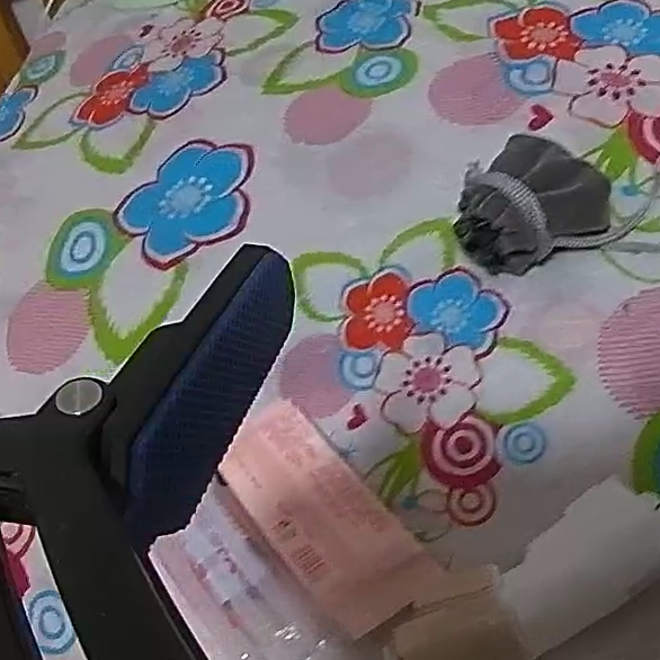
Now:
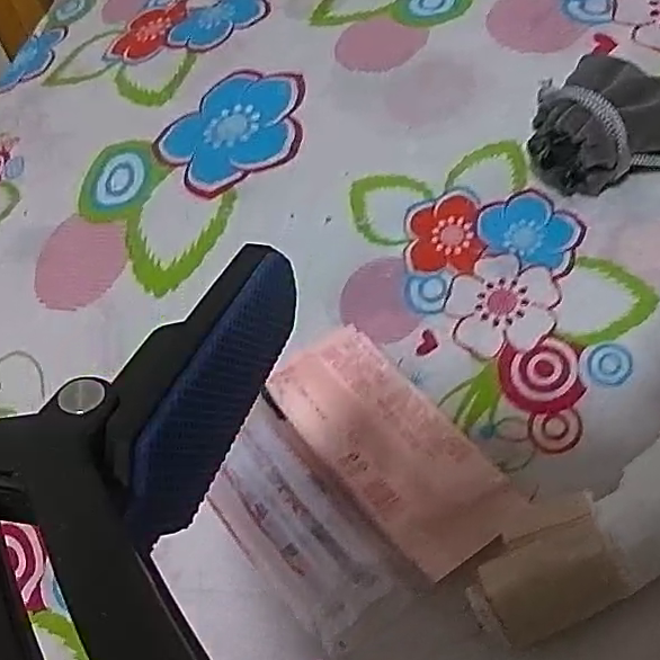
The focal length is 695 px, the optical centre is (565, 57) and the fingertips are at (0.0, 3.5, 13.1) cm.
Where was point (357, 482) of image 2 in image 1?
[287, 547]
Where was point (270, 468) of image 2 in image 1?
[211, 531]
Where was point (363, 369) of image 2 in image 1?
[295, 443]
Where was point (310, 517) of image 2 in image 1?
[244, 578]
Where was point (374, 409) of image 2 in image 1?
[305, 480]
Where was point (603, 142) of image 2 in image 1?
[521, 229]
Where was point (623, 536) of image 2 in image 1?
[523, 608]
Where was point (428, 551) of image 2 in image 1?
[350, 612]
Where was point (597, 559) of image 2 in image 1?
[499, 628]
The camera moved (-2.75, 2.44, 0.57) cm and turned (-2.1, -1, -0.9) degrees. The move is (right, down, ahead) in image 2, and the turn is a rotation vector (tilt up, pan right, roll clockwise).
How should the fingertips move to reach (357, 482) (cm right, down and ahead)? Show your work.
Same point in image 1: (287, 547)
Lens distortion: too large to triangulate
Depth by eye ≈ 16.8 cm
Right of the camera ≈ -6.0 cm
Down from the camera ≈ 12.4 cm
From the fingertips = (right, down, depth) - fingertips = (-6.0, 12.4, 16.8) - (0.0, 3.5, 13.1) = (-6.0, 8.9, 3.7) cm
Would closing now pinch that exact spot? no
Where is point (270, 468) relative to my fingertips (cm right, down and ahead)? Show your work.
Same point in image 1: (211, 531)
Lens distortion: too large to triangulate
Depth by eye ≈ 16.6 cm
Right of the camera ≈ -8.7 cm
Down from the camera ≈ 12.2 cm
From the fingertips = (right, down, depth) - fingertips = (-8.7, 12.2, 16.6) - (0.0, 3.5, 13.1) = (-8.7, 8.7, 3.5) cm
Would closing now pinch that exact spot? no
